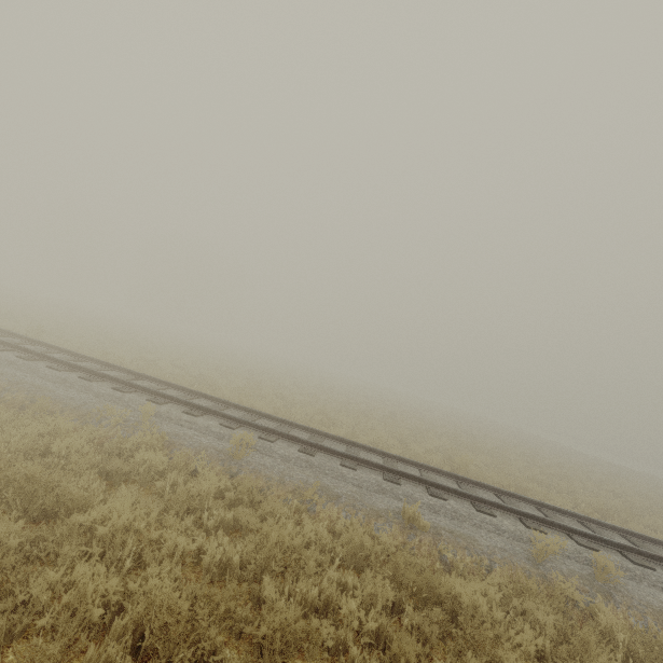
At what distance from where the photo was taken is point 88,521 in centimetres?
414

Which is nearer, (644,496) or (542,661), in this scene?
(542,661)

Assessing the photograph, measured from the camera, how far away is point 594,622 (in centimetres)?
521

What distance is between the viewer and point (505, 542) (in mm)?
6905

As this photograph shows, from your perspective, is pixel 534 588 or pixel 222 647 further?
pixel 534 588

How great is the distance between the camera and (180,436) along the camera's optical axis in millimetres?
7704

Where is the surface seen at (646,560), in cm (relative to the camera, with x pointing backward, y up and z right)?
(-765, -505, 693)

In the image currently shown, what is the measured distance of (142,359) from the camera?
53.2ft

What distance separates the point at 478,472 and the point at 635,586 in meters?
6.99

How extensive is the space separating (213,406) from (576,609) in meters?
9.20

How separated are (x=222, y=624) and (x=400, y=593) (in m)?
2.45

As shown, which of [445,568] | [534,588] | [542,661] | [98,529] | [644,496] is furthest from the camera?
[644,496]

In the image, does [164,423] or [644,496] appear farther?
[644,496]

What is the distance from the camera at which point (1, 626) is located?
2.88 meters

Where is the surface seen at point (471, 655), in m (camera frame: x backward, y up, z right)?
(-4.04, -3.82, 1.64)

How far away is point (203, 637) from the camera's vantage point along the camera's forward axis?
10.8ft

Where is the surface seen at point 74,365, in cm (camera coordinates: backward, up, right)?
(-1001, -103, -754)

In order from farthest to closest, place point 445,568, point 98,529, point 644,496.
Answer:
point 644,496
point 445,568
point 98,529

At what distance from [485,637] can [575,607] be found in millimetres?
3023

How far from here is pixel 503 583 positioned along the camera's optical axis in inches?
218
